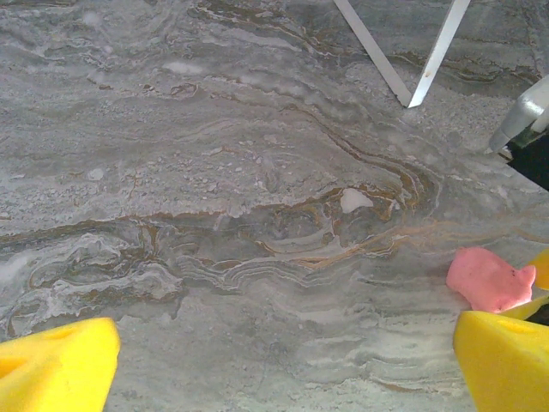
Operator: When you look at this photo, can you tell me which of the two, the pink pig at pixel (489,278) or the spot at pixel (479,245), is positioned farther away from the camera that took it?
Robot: The spot at pixel (479,245)
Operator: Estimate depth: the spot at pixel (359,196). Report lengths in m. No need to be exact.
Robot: 0.23 metres
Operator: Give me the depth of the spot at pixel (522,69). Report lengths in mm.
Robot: 285 millimetres
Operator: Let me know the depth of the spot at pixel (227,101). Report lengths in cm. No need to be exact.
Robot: 27 centimetres
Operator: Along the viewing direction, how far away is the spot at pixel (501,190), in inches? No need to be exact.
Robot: 9 inches
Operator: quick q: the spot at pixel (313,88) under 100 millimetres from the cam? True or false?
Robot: False
